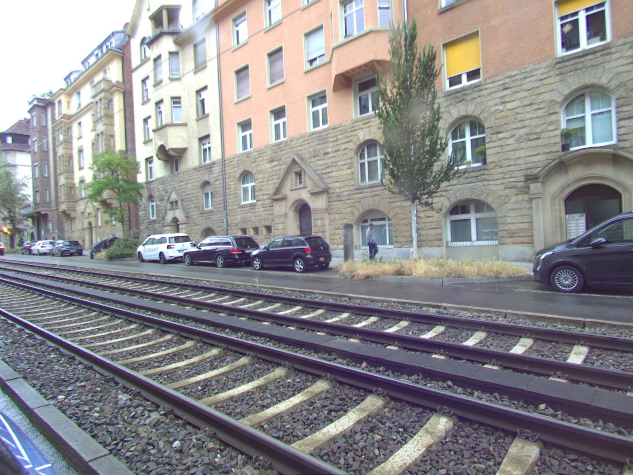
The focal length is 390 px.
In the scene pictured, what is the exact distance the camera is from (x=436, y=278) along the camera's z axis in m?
11.6

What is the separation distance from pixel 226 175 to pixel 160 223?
965 cm

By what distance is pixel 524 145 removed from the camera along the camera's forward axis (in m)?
14.1

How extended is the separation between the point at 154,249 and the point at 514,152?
1900 centimetres

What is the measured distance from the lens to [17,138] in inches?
2767

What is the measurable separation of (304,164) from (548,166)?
11736 millimetres

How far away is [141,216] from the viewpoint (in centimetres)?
3476

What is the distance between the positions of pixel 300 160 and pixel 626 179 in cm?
1416

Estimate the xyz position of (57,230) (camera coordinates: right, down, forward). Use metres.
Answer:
(-32.69, -0.80, 50.45)

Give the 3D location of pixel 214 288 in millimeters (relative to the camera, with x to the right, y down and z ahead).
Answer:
(-2811, 1361, 10951)

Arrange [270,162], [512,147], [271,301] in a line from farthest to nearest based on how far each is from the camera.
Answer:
[270,162], [512,147], [271,301]

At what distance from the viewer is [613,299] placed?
27.6 feet

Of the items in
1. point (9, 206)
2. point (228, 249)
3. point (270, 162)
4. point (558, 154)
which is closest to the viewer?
point (558, 154)

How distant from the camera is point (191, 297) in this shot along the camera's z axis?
35.7 feet

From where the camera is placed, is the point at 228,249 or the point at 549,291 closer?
the point at 549,291

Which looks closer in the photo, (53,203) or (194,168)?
(194,168)

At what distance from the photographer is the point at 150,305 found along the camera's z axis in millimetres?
8601

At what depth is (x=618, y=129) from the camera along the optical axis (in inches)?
485

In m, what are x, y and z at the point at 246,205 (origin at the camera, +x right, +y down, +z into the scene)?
(-4.43, -1.97, 25.00)

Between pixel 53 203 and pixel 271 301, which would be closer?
pixel 271 301

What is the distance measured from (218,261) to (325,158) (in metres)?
7.35

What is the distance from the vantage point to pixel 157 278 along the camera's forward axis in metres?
14.6

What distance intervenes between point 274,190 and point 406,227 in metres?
8.47
